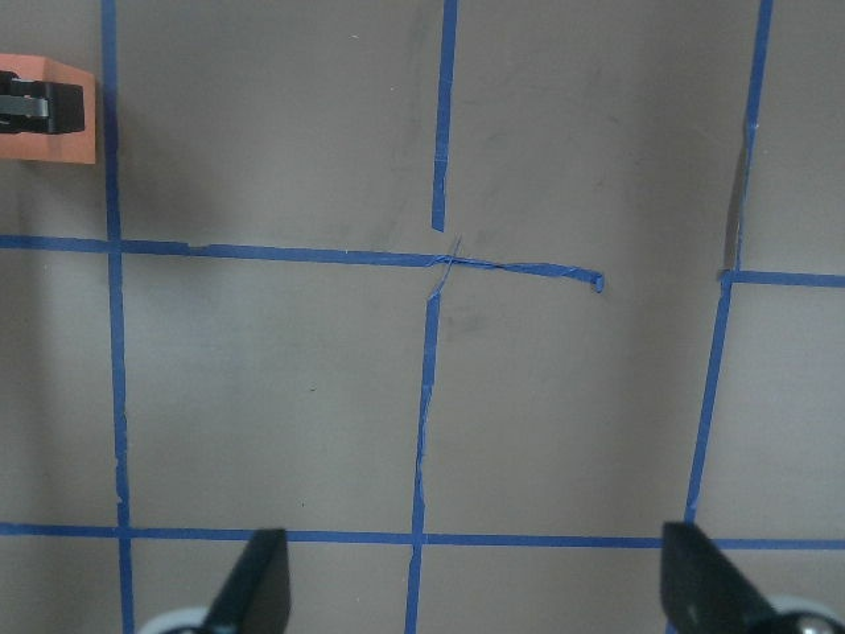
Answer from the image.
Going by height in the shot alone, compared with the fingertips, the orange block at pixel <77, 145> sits higher.
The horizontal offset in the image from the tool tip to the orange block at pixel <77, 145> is 9.9 inches to the left.
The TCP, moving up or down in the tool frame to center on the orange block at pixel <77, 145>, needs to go 5.9 inches up.
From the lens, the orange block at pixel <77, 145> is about 16.5 inches away.
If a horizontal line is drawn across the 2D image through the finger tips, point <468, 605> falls below it.
